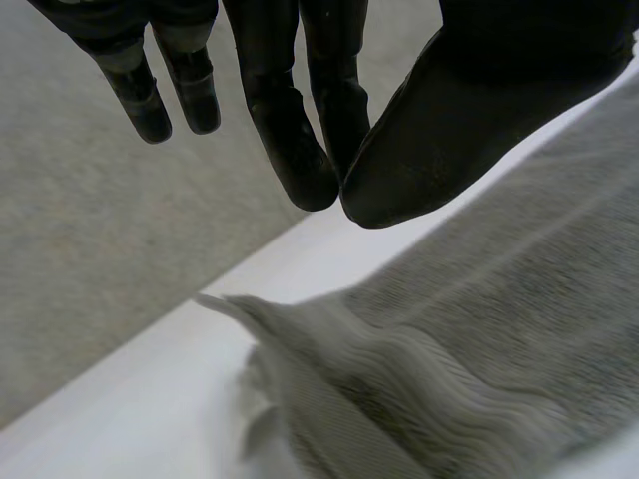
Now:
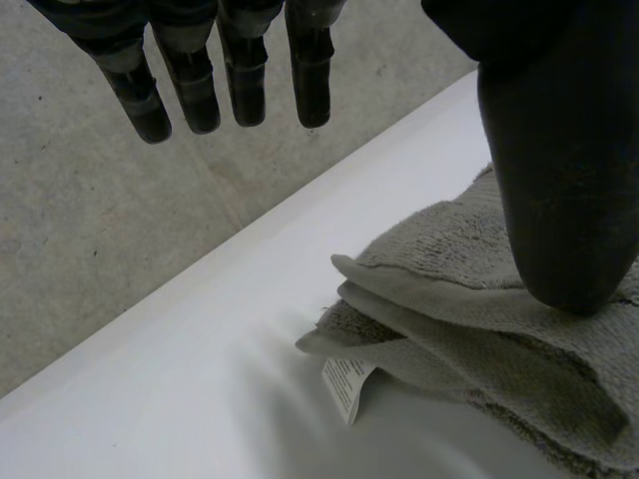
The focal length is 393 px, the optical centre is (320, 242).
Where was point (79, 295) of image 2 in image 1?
[132, 287]
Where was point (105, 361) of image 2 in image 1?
[178, 351]
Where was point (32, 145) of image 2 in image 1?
[93, 125]
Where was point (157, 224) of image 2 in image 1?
[213, 213]
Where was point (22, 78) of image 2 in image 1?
[87, 56]
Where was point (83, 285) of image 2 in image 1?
[137, 277]
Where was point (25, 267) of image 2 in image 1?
[79, 255]
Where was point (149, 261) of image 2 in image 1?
[204, 253]
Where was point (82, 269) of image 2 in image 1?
[136, 259]
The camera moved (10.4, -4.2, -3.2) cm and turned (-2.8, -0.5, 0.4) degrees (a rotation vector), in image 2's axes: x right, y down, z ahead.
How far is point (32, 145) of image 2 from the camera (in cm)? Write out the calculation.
Match in image 1: (93, 125)
Lens distortion: small
With the camera's turn undone = (93, 125) rotated by (2.8, 0.5, -0.4) degrees = (93, 106)
Parallax in x = 93 − 32 = 61 px
Pixels from centre = 93 − 320 = -227 px
Depth = (focal length × move right − pixels from centre × move ahead) ÷ parallax = (393 × 10.4 − (-227) × (-3.2)) ÷ 61 = (4087.2 − 726.4) ÷ 61 = 3360.8 ÷ 61 = 55.1 cm
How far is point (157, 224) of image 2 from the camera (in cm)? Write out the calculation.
Match in image 1: (213, 213)
Lens distortion: small
With the camera's turn undone = (213, 213) rotated by (2.8, 0.5, -0.4) degrees = (216, 194)
Parallax in x = 216 − 157 = 59 px
Pixels from centre = 216 − 320 = -104 px
Depth = (focal length × move right − pixels from centre × move ahead) ÷ parallax = (393 × 10.4 − (-104) × (-3.2)) ÷ 59 = (4087.2 − 332.8) ÷ 59 = 3754.4 ÷ 59 = 63.6 cm
